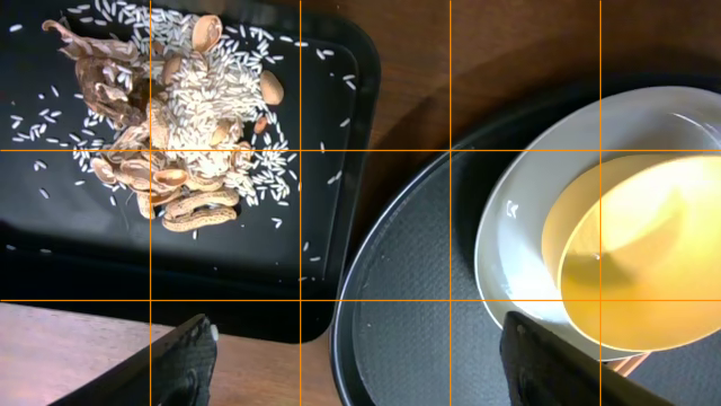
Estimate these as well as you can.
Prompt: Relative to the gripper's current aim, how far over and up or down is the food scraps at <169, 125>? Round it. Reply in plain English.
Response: Needs 0.11 m to the left and 0.02 m up to point at the food scraps at <169, 125>.

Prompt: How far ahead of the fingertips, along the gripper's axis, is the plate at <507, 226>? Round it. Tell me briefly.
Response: Roughly 0.14 m ahead of the tips.

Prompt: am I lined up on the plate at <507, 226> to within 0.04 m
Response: nope

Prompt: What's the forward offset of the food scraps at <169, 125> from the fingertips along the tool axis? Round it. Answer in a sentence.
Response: That'd be 0.13 m.

